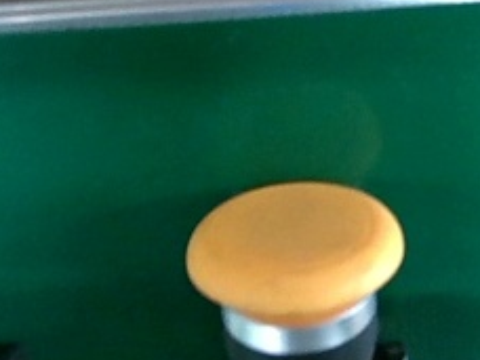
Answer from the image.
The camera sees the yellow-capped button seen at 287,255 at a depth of 14.5 cm.
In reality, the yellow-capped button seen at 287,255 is 3.9 cm wide.
